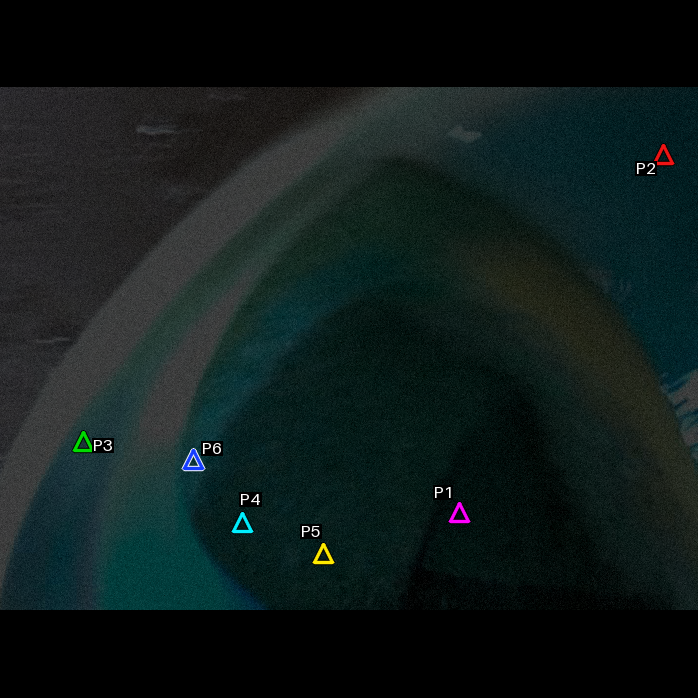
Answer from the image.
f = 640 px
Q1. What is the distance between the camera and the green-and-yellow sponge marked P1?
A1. Roughly 7.8 cm.

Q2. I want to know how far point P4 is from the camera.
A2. Roughly 7.4 cm.

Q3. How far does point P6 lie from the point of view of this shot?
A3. Roughly 7.6 cm.

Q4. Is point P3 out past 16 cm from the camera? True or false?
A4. False.

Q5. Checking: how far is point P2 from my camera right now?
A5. Roughly 7.5 cm.

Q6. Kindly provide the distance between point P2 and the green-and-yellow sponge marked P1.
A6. Roughly 4.9 cm.

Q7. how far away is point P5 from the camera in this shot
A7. Roughly 7.4 cm.

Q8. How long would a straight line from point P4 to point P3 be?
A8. Roughly 2.3 cm.

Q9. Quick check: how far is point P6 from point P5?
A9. Roughly 1.9 cm.

